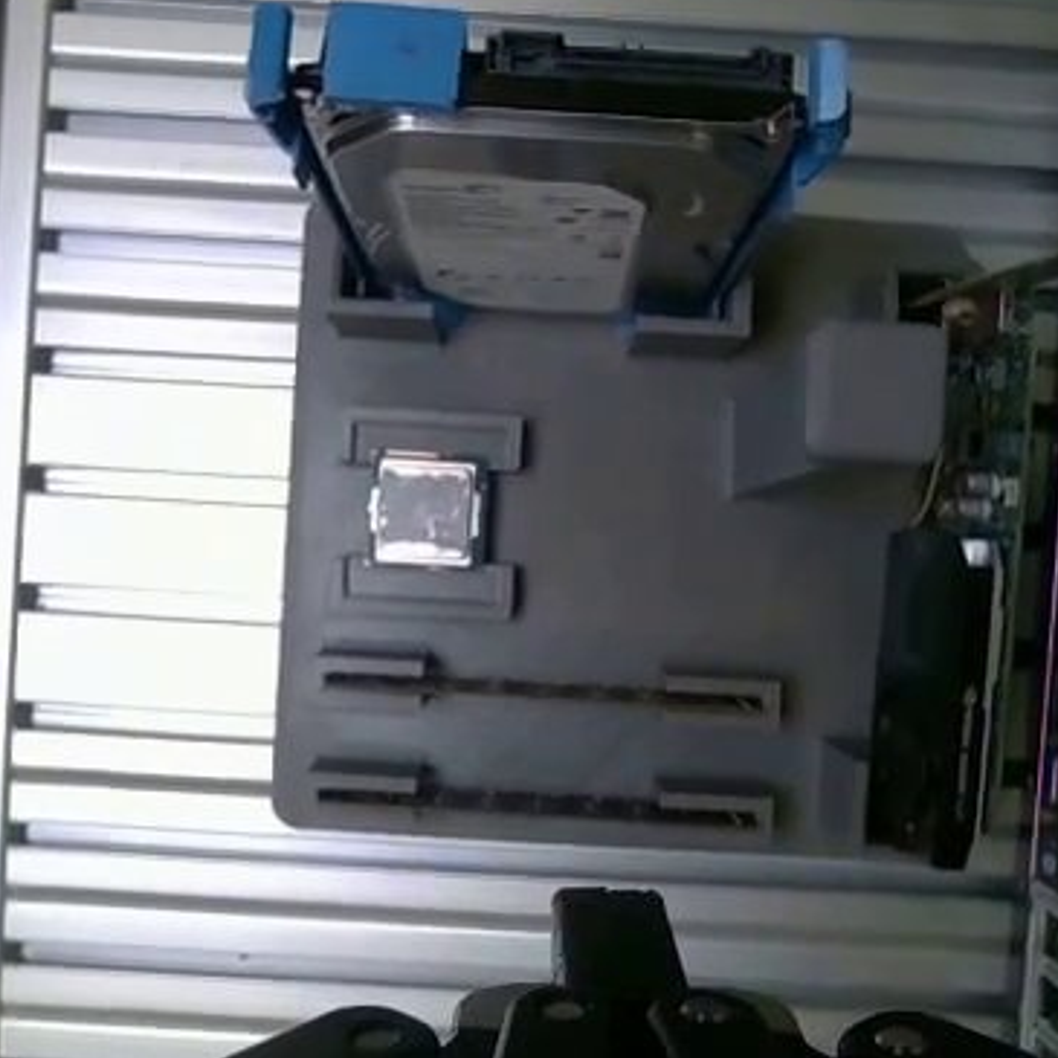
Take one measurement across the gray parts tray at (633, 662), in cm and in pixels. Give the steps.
True span ≈ 16.6 cm
Opposite edges: (577, 842), (613, 327)
Apparent span = √((613 - 577)² + (842 - 327)²) = 516 px
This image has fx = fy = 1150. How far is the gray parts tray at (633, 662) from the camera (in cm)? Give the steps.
Depth = focal length × true span / apparent span = 1150 × 16.6 / 516 = 37.0 cm
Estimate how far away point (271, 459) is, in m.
0.376
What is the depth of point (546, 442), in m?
0.369
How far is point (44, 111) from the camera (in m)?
0.376
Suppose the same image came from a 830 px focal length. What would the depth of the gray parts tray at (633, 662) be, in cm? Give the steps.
Depth = focal length × true span / apparent span = 830 × 16.6 / 516 = 26.7 cm
